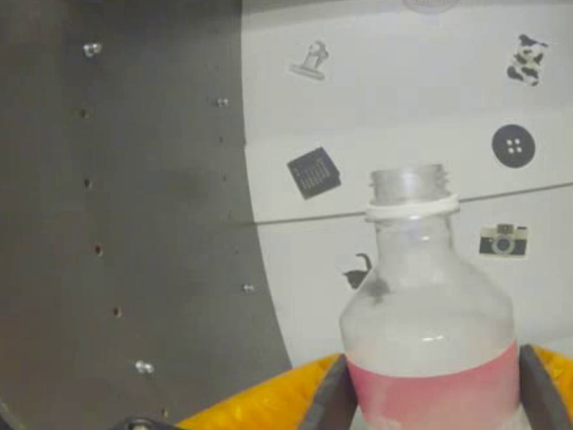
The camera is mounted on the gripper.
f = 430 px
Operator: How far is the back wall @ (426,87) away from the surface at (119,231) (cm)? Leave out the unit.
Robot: 29.4
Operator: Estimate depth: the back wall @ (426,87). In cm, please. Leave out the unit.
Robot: 34.9
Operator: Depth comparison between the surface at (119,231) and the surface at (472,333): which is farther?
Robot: surface at (119,231)
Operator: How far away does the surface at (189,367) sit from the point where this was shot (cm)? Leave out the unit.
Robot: 23.7
